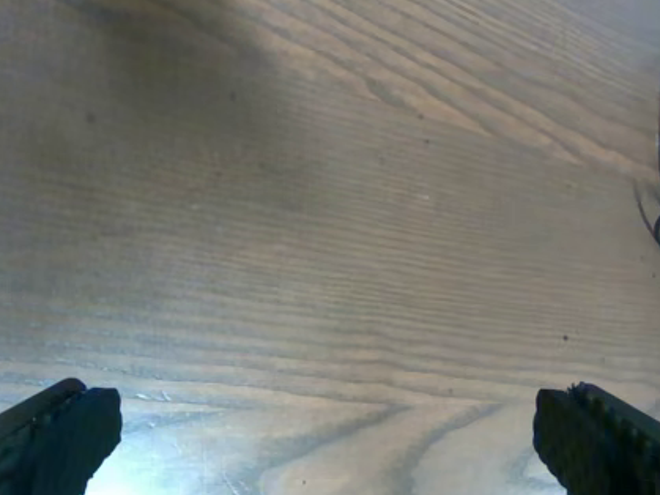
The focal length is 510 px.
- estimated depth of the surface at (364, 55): 30.5 cm
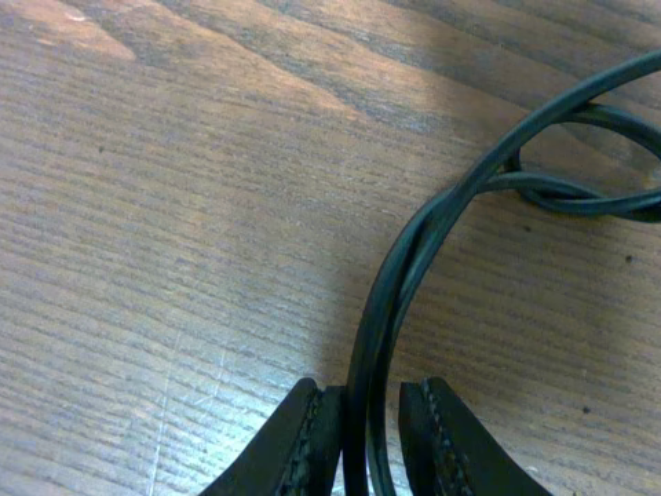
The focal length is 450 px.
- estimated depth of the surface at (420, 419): 8.6 cm
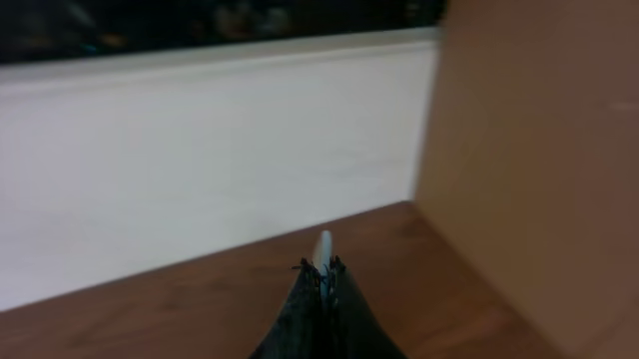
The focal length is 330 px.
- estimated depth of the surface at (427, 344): 49.5 cm
